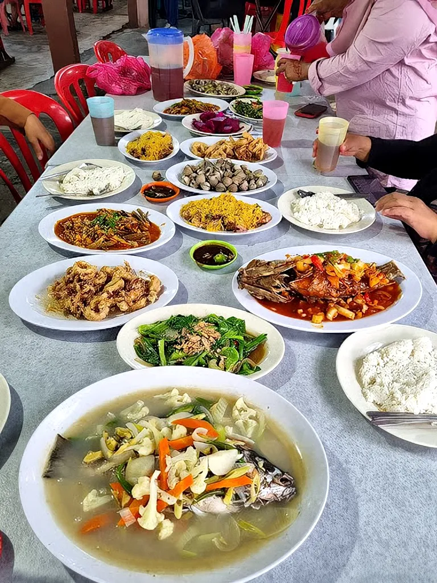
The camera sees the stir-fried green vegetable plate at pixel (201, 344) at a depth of 96.0 cm.
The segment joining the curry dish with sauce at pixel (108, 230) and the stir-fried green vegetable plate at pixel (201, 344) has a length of 39.1 cm.
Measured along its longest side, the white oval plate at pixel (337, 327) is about 31.1 cm.
